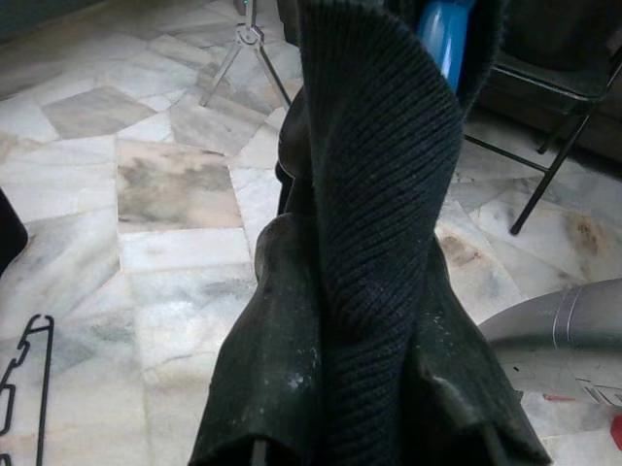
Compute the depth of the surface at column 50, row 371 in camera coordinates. 29.0 inches
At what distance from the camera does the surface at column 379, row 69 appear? 2.2 inches
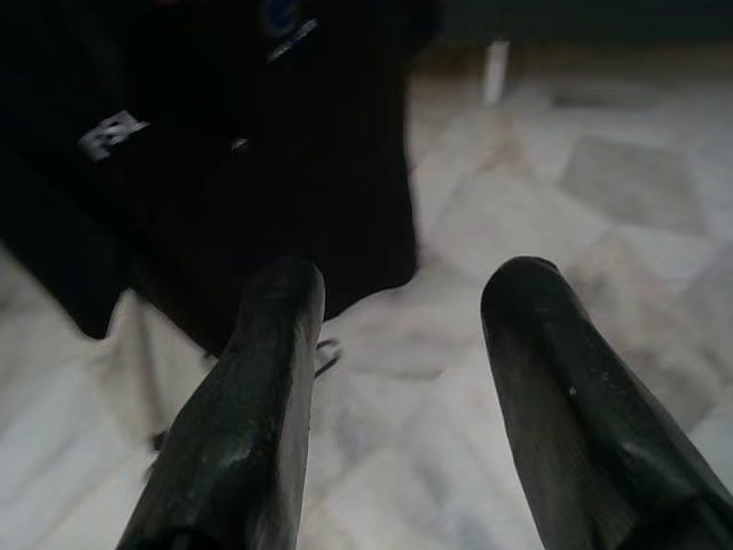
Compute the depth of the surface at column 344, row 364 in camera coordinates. 30.2 inches
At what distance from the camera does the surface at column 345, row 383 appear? 29.4 inches
